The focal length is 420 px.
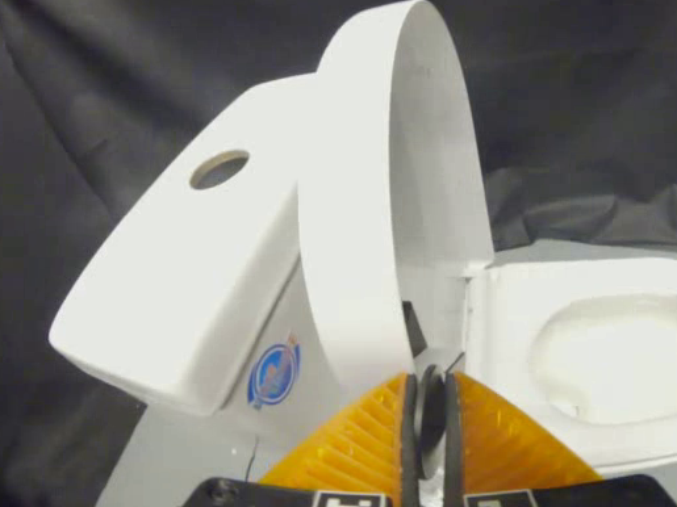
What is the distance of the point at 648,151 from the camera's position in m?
0.839

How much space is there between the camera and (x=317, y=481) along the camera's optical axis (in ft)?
0.286

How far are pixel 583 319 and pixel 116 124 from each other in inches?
43.23

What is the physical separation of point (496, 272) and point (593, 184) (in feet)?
2.307

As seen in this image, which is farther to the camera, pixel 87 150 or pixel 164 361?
pixel 87 150

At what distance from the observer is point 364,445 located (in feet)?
0.332

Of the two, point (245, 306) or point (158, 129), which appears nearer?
point (245, 306)

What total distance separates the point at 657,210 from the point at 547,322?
0.799 m

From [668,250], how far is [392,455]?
121.4cm

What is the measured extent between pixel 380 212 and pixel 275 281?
118 mm

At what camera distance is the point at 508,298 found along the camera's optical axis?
1.645 ft

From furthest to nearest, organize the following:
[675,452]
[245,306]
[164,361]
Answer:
[675,452] → [245,306] → [164,361]

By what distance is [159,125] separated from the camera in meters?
0.922

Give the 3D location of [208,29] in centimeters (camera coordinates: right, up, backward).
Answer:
(-29.8, 50.4, -72.5)

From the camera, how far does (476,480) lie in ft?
0.260

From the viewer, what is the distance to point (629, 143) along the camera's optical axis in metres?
0.851

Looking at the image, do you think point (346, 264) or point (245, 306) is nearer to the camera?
point (346, 264)

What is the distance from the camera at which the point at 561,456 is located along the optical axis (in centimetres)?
8.1

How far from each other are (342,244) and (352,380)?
5.7 cm

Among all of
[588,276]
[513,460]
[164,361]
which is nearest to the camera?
[513,460]

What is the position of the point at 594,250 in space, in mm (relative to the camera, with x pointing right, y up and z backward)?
(708, -4, -1030)

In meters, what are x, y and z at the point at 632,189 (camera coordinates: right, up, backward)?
(0.791, 0.186, -0.936)

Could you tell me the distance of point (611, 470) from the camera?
0.972 feet
